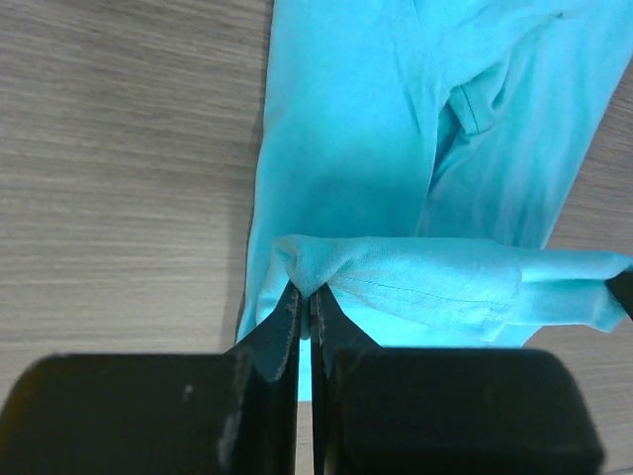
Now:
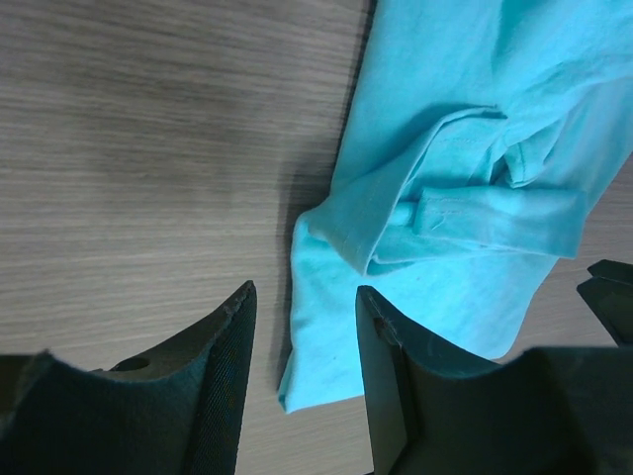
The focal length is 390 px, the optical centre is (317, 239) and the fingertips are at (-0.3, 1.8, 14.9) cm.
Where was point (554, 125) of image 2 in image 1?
[494, 67]
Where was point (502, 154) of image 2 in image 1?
[447, 100]
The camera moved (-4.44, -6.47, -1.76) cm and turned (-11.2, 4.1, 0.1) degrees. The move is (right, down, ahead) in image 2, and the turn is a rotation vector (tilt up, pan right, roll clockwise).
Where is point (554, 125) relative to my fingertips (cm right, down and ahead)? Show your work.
In image 1: (494, 67)
Lens distortion: small
Corrected for the turn = (494, 67) rotated by (11.2, -4.1, -0.1) degrees = (479, -27)
Disparity in y = -27 - 125 = -152 px
Pixels from centre = -27 - 239 = -266 px
Depth = (focal length * move down - pixels from centre * move ahead) / disparity = (390 * (-6.47) - (-266) * (-1.76)) / (-152) = (-2523.3 - 468.16) / (-152) = -2991.46 / (-152) = 19.7 cm
Right of the camera: about 12.1 cm
Down from the camera: about -5.9 cm
Offset = (right, down, depth) - fingertips = (12.1, -5.9, 19.7) - (-0.3, 1.8, 14.9) = (12.4, -7.7, 4.8) cm
Is that point where the fingertips would close? no
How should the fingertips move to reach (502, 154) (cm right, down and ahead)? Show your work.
In image 1: (447, 100)
Lens distortion: small
Corrected for the turn = (447, 100) rotated by (11.2, -4.1, -0.1) degrees = (427, 11)
Disparity in y = 11 - 154 = -143 px
Pixels from centre = 11 - 239 = -228 px
Depth = (focal length * move down - pixels from centre * move ahead) / disparity = (390 * (-6.47) - (-228) * (-1.76)) / (-143) = (-2523.3 - 401.28) / (-143) = -2924.58 / (-143) = 20.5 cm
Right of the camera = (x - centre x) * depth / focal length = (502 - 317) * 20.5 / 390 = 9.7 cm
Down from the camera = (y - centre y) * depth / focal length = (154 - 239) * 20.5 / 390 = -4.5 cm
Offset = (right, down, depth) - fingertips = (9.7, -4.5, 20.5) - (-0.3, 1.8, 14.9) = (10.0, -6.3, 5.6) cm
Is that point where the fingertips would close? no
